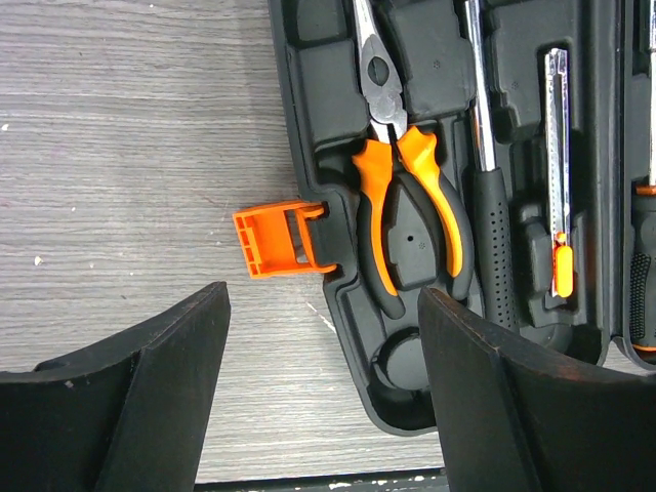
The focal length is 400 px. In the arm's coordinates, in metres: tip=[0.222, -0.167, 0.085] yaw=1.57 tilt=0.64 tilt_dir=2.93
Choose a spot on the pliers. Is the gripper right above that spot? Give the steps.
Pliers: pixel (381, 91)
Spot straight below the gripper: (309, 260)
Offset right in the picture ≈ 0.032 m
Offset up in the picture ≈ 0.077 m
Picture right, in the arm's axes = (cos(yaw), sin(yaw)) = (cos(1.57), sin(1.57)) = (0.001, 1.000)
Picture up, in the arm's axes = (-sin(yaw), cos(yaw)) = (-1.000, 0.001)
Move = offset right × picture right + offset up × picture up = 0.032 × (0.001, 1.000) + 0.077 × (-1.000, 0.001) = (-0.077, 0.032) m
Goal = tip + move = (0.222, -0.167) + (-0.077, 0.032) = (0.145, -0.135) m
Length of the move = √((-0.077)² + 0.032²) = 0.083 m
Lined up (within 0.02 m)? 0.083 ≥ 0.02, so no
